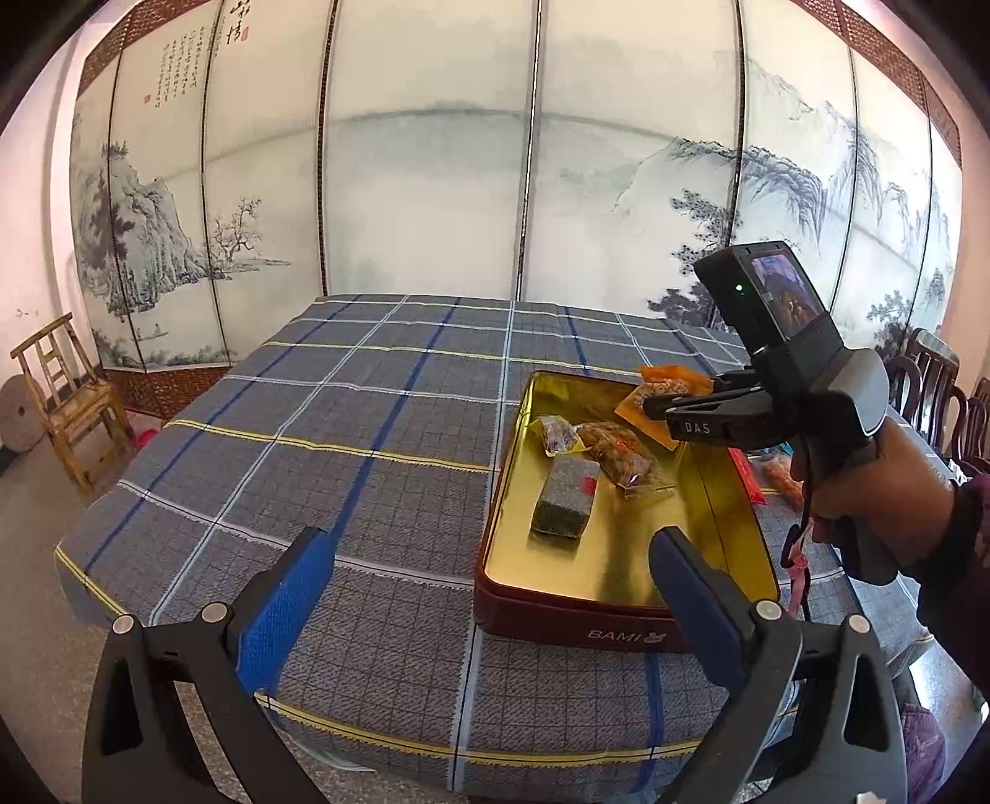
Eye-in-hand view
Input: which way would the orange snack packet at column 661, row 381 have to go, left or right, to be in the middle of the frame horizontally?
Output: Left
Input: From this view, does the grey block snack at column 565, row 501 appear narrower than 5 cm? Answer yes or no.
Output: Yes
